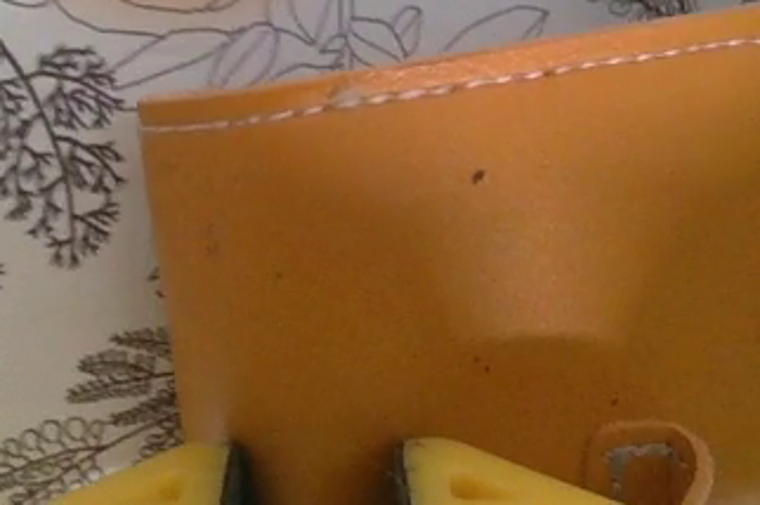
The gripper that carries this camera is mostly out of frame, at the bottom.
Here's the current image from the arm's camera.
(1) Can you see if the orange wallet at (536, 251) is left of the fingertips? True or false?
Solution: False.
